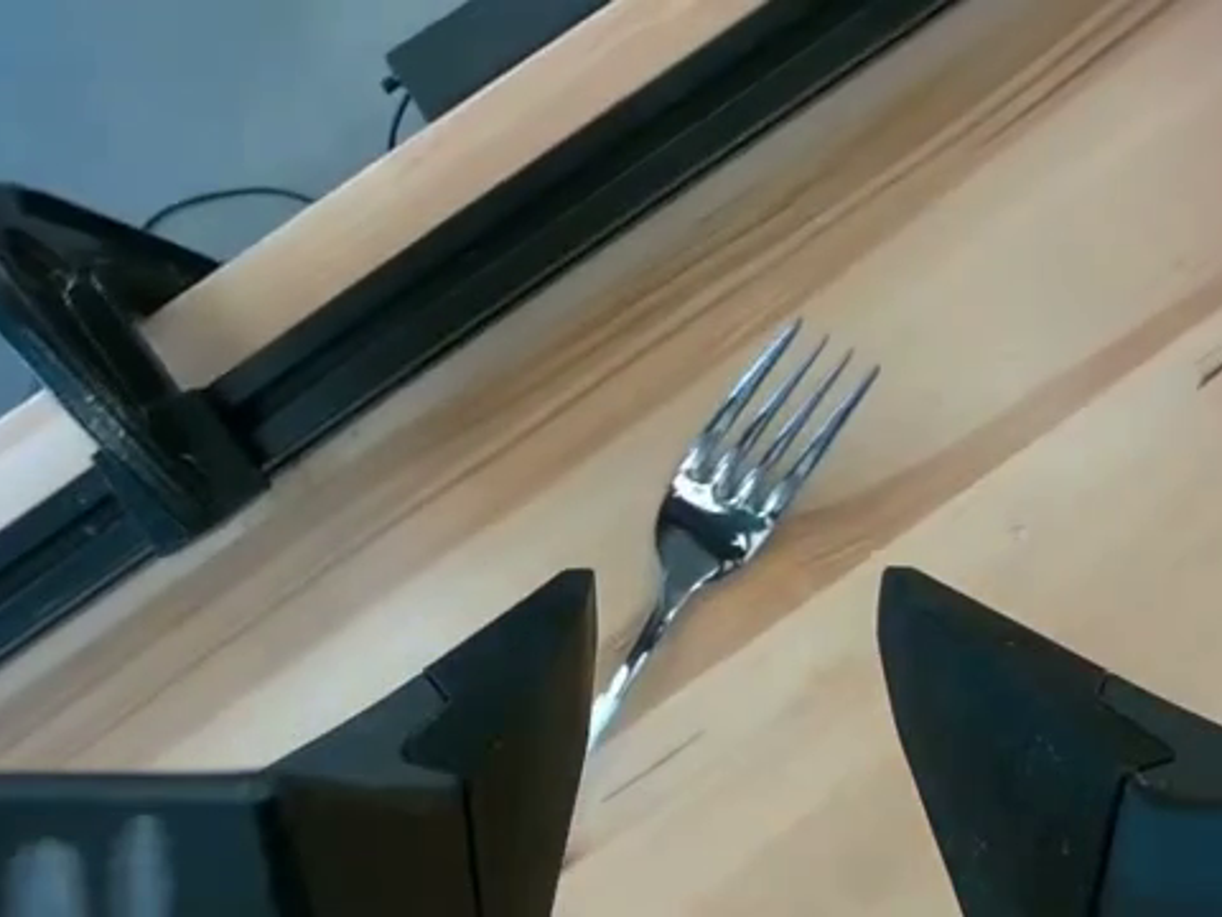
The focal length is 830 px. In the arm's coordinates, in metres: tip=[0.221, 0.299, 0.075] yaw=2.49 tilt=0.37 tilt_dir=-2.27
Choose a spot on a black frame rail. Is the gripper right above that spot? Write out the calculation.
Black frame rail: at (492, 243)
Spot straight below the gripper: (712, 557)
Error right in the picture ≈ -0.048 m
Error up in the picture ≈ 0.069 m
Picture right, in the arm's axes = (cos(yaw), sin(yaw)) = (cos(2.49), sin(2.49)) = (-0.795, 0.606)
Picture up, in the arm's axes = (-sin(yaw), cos(yaw)) = (-0.606, -0.795)
Move = error right × picture right + error up × picture up = -0.048 × (-0.795, 0.606) + 0.069 × (-0.606, -0.795) = (-0.004, -0.084) m
Target = tip + move = (0.221, 0.299) + (-0.004, -0.084) = (0.217, 0.215) m
Distance to move = √((-0.004)² + (-0.084)²) = 0.084 m
Lined up (within 0.02 m)? 0.084 ≥ 0.02, so no
